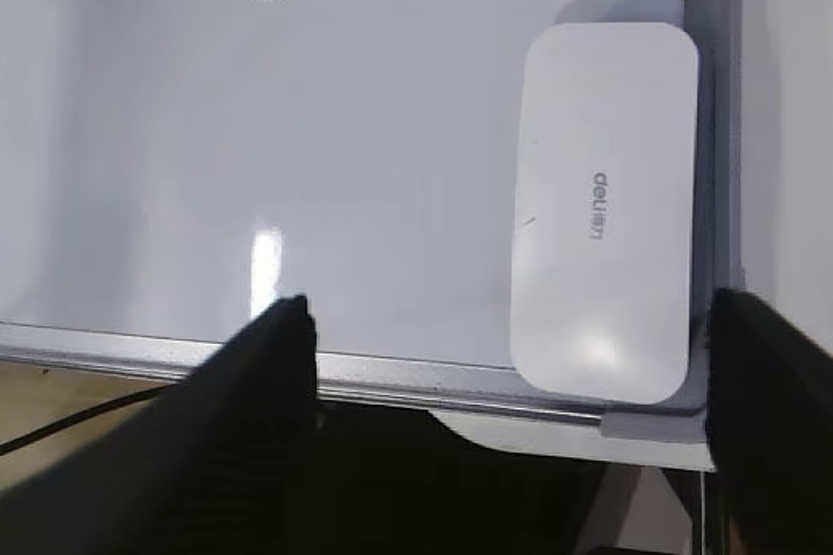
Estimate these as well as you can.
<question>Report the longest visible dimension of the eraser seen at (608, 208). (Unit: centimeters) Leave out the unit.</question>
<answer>13.2</answer>
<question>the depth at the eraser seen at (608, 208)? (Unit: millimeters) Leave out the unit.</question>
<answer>266</answer>
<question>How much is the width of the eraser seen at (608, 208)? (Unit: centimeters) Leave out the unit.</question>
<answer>6.1</answer>
